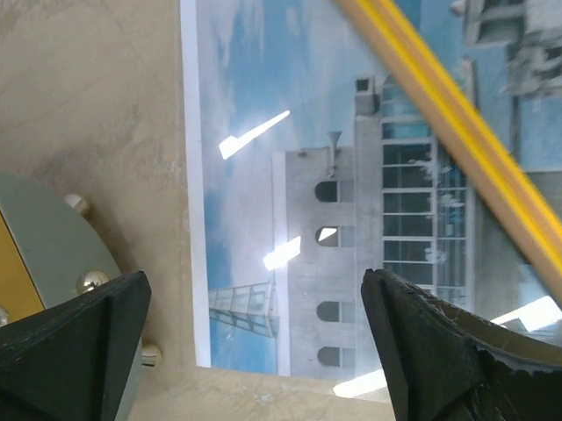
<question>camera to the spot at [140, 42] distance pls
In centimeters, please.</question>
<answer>roughly 32.7 cm</answer>
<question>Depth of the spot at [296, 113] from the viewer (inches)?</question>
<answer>roughly 11.7 in</answer>
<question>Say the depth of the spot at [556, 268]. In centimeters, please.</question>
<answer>roughly 25.6 cm</answer>
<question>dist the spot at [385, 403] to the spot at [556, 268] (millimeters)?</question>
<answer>roughly 159 mm</answer>
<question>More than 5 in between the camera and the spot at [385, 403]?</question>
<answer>yes</answer>
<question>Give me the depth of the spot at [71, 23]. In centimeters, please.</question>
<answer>roughly 34.3 cm</answer>
